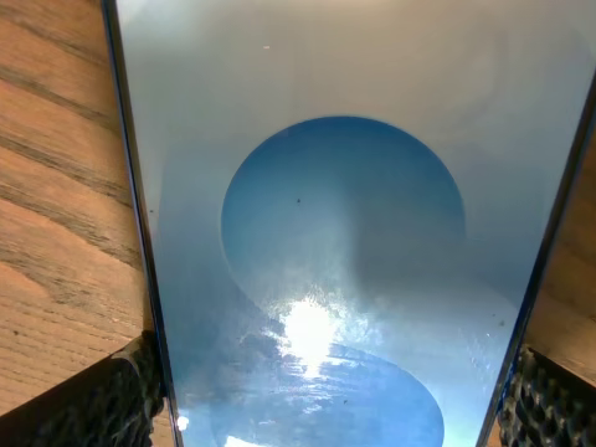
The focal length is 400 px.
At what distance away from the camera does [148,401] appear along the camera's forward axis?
100mm

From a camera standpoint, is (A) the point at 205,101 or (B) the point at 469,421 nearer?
(A) the point at 205,101

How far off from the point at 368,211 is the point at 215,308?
0.04 m

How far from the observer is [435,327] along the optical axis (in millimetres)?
86

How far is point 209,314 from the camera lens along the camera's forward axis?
0.09 m

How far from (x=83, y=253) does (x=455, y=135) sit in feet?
0.26

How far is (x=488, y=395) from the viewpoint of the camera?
93 mm

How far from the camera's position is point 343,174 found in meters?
0.07

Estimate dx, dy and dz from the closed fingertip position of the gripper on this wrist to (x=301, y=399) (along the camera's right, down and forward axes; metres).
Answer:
(-0.006, 0.009, 0.003)

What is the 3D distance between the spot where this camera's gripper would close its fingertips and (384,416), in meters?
0.02

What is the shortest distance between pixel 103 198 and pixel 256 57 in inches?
1.67

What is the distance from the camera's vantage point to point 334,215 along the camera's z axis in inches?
3.06

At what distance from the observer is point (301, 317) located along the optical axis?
0.09m

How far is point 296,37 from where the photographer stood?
6.6 cm

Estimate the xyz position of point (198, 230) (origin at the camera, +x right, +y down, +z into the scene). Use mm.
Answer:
(-20, 1, 83)

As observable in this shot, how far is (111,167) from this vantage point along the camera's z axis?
0.08 m

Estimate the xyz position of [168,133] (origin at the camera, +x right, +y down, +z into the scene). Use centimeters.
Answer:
(-2.3, -1.6, 7.5)

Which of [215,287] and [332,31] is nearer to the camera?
[332,31]

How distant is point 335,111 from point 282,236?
0.086 feet

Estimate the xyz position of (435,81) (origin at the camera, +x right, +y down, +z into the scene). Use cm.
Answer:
(2.3, -2.4, 6.6)

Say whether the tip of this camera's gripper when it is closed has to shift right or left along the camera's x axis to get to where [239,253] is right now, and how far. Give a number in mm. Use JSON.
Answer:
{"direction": "left", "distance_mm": 19}

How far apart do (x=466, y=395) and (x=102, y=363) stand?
0.266 feet

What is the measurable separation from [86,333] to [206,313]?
0.107ft

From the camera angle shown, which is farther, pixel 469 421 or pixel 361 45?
pixel 469 421
